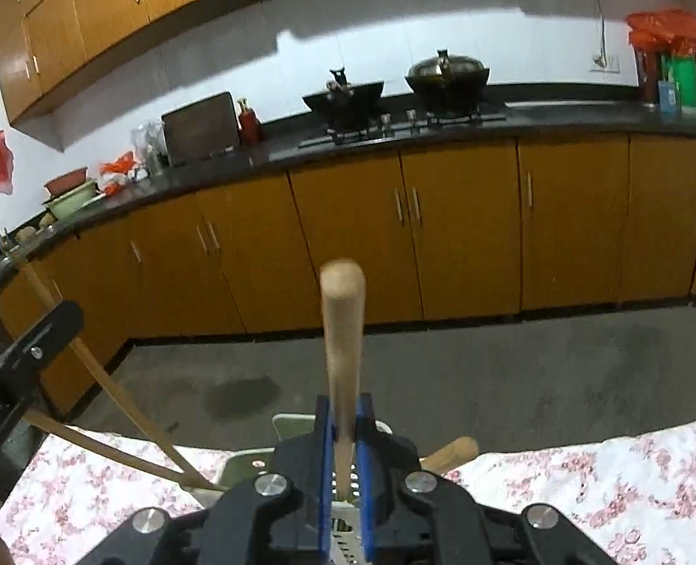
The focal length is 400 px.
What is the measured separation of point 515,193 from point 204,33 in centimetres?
162.0

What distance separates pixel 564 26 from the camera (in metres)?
1.293

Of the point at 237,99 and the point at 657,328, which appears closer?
the point at 657,328

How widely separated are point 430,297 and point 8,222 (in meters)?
2.299

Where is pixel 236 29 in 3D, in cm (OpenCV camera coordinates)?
(-52.5, -122.5, 156.5)

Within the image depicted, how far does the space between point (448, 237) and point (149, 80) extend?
1.743 m

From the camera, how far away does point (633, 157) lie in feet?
3.384

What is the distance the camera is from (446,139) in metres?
1.161

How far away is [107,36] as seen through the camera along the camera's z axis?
1.281 metres

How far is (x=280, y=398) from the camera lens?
140.1 cm

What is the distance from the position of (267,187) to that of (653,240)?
143.9 cm

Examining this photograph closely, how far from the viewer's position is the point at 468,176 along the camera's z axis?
1205 millimetres

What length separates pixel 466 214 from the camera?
127.1 cm

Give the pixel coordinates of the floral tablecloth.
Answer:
(668, 502)

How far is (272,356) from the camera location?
5.383 feet

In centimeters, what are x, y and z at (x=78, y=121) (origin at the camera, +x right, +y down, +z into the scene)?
(-167.4, -104.5, 190.5)

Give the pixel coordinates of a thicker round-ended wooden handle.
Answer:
(343, 335)

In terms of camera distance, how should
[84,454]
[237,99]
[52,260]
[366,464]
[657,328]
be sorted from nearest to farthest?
[366,464] → [84,454] → [657,328] → [52,260] → [237,99]

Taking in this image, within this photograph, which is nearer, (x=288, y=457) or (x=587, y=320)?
(x=288, y=457)
